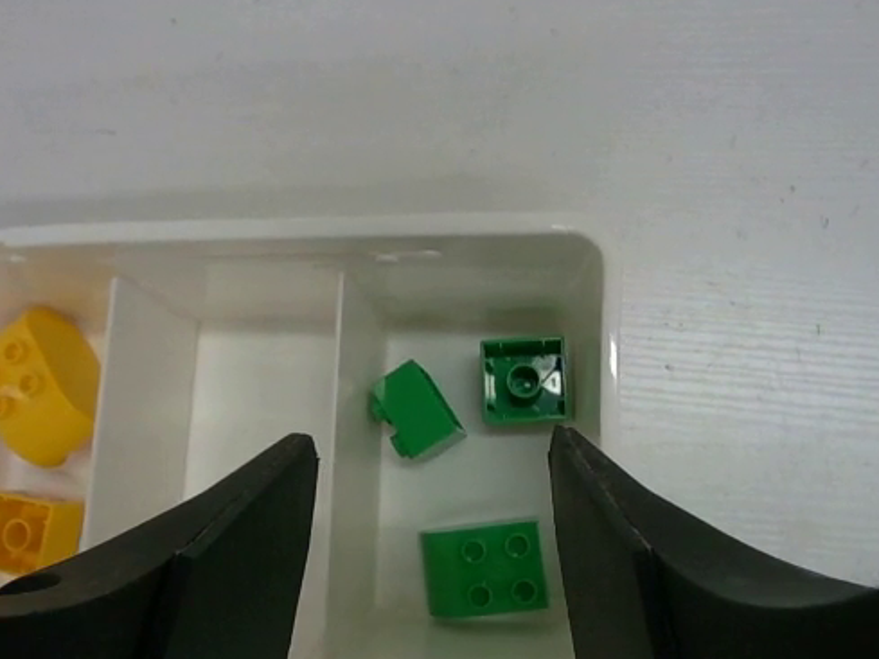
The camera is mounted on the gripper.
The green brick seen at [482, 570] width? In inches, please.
~1.7 inches.

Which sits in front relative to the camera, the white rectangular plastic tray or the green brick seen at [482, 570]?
The green brick.

